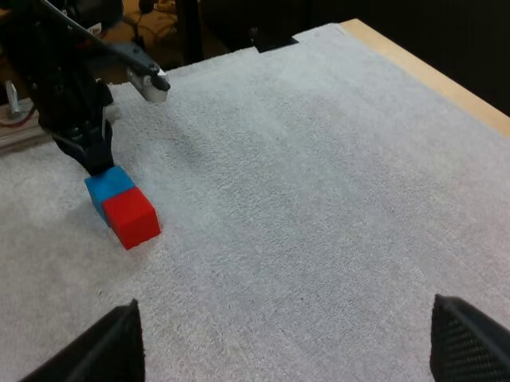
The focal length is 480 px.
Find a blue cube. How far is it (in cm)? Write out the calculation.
Position in the image: (110, 183)
Edge pixels: (93, 203), (128, 177)
Size in pixels = √((128 - 93)² + (203 - 177)²) = 44 px
Real size ≈ 4.4 cm
Depth = focal length × real size / size in pixels = 480 × 4.4 / 44 = 48.0 cm
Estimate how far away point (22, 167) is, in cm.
57.8
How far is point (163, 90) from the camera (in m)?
0.455
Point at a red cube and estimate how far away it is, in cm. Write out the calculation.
Position in the image: (130, 214)
Edge pixels: (120, 193), (144, 240)
Size in pixels = √((144 - 120)² + (240 - 193)²) = 53 px
Real size ≈ 5.3 cm
Depth = focal length × real size / size in pixels = 480 × 5.3 / 53 = 48.0 cm
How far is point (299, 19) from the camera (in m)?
1.299
